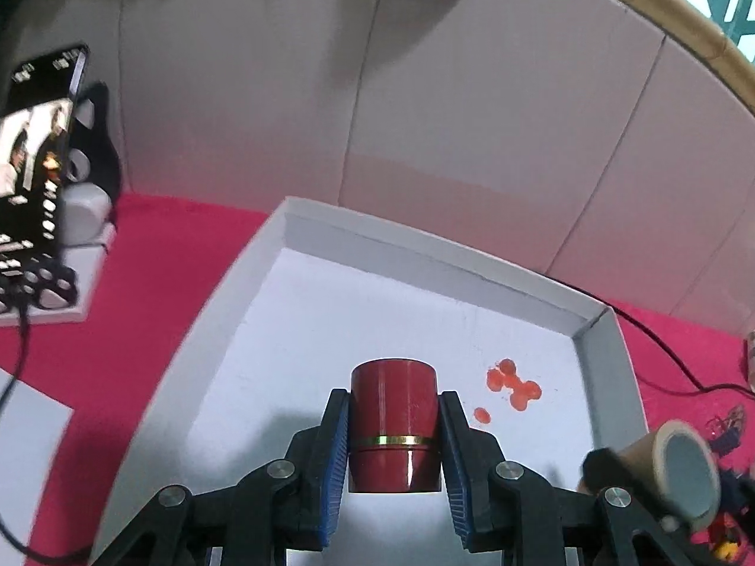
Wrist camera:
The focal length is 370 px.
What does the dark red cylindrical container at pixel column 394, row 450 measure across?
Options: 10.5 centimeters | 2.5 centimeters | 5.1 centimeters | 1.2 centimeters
2.5 centimeters
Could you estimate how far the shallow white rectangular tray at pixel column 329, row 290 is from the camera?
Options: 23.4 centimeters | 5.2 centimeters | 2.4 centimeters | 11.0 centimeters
23.4 centimeters
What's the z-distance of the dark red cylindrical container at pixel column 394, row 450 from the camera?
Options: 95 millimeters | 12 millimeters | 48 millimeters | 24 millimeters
95 millimeters
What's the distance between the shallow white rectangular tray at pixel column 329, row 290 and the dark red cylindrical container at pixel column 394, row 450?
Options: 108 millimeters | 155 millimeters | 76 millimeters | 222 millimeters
155 millimeters
